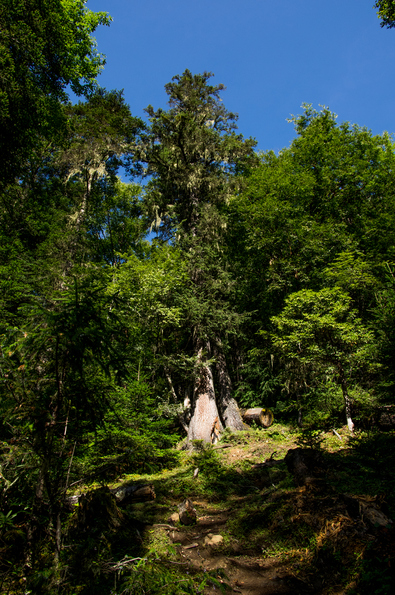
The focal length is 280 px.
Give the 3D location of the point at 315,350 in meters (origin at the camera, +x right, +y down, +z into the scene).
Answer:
(3.66, 1.64, 8.74)

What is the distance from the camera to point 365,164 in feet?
54.3

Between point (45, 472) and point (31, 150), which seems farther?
point (31, 150)

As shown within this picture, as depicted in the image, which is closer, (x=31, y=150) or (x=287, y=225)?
(x=31, y=150)

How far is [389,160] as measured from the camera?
1697 cm

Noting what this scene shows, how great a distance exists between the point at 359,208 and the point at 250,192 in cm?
643

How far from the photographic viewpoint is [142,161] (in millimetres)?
15344

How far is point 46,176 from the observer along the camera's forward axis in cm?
1969

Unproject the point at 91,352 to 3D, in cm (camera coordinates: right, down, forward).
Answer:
(-137, 71, 364)

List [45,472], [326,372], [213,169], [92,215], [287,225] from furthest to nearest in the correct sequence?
[92,215], [213,169], [287,225], [326,372], [45,472]

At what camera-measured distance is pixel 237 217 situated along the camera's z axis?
1681 cm

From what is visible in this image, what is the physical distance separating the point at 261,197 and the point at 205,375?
10.1 m

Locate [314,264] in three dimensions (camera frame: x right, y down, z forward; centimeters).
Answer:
(545, -153, 1319)

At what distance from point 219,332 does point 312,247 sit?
19.0 feet

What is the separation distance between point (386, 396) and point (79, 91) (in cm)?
1219

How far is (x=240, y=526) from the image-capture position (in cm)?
449

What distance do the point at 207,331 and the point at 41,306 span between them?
380 inches

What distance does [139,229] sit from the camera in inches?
814

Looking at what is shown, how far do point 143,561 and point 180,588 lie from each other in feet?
2.33

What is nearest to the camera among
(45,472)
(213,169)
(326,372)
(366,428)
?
(45,472)

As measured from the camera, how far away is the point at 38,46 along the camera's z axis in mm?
7145

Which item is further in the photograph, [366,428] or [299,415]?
[299,415]

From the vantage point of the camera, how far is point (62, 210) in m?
19.0
